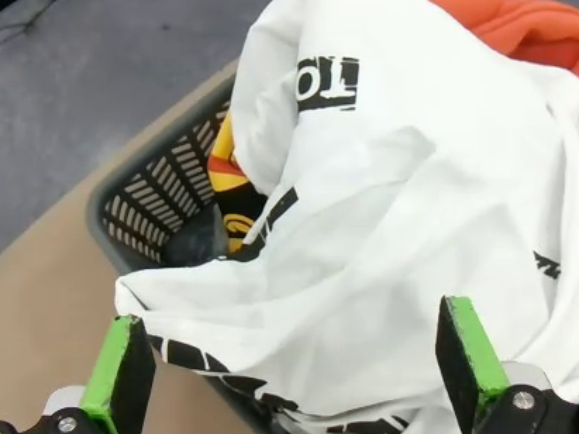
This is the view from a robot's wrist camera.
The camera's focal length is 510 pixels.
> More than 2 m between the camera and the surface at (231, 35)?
nope
